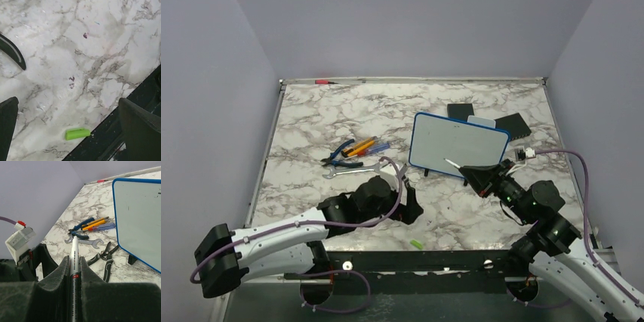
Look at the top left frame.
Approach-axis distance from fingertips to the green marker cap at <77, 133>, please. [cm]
about 3.0 cm
